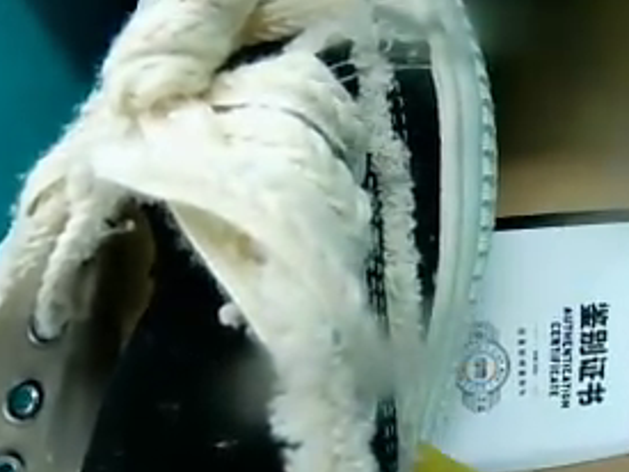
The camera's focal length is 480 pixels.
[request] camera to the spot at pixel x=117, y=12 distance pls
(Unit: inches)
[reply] Estimated at 6.6 inches.
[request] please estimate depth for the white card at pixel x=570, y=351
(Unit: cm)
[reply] 17.9 centimetres, roughly.
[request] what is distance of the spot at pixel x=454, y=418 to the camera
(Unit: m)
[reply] Close to 0.192 metres.
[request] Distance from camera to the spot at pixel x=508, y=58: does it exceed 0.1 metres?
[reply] yes
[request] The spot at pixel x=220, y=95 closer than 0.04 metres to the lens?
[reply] no
